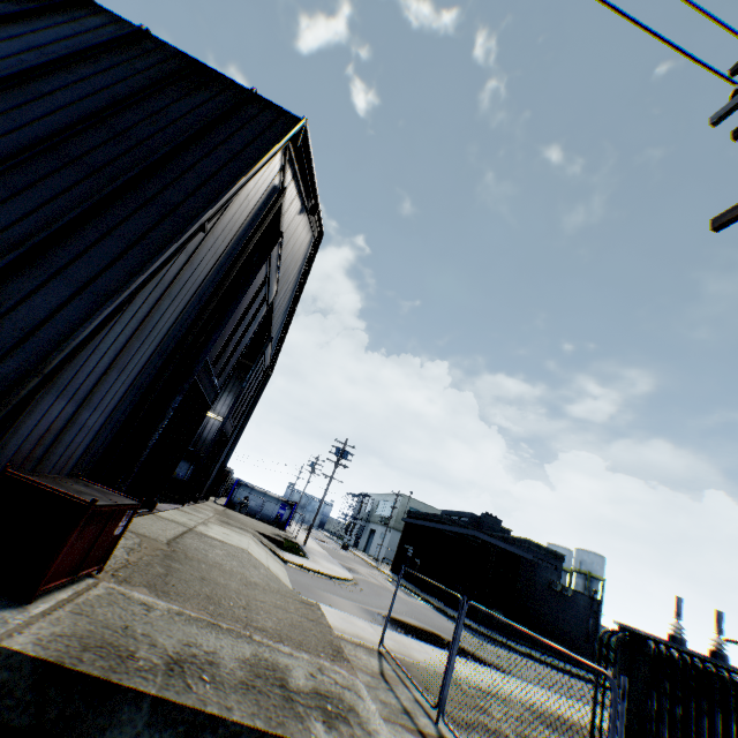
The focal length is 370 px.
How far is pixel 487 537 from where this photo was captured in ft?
95.6

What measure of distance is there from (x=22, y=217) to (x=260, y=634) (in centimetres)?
771

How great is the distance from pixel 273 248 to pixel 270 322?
325 inches

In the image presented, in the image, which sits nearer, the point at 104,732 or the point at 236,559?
the point at 104,732

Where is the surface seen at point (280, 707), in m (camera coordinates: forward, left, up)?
(4.32, 1.03, -3.97)

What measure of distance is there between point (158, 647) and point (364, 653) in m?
6.69

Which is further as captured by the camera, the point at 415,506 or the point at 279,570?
the point at 415,506

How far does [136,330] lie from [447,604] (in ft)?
109

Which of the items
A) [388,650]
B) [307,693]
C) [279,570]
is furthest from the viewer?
[279,570]

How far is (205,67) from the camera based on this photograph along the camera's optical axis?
944 cm

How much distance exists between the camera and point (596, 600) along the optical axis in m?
31.0

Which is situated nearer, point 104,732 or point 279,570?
point 104,732

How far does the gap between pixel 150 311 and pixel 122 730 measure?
630cm

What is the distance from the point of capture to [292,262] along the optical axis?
19.1m

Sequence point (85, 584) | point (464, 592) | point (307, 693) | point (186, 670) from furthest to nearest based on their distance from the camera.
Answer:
1. point (464, 592)
2. point (85, 584)
3. point (307, 693)
4. point (186, 670)

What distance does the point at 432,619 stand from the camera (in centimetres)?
2116

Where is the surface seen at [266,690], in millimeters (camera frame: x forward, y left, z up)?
(4578, 1266, -3984)

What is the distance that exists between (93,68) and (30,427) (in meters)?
7.76

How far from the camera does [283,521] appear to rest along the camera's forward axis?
3906cm

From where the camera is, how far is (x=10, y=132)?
6379mm

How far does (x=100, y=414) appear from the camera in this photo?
7324 millimetres

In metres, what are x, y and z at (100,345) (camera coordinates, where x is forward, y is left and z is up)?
(6.25, 4.54, 0.40)

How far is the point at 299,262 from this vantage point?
69.0 ft
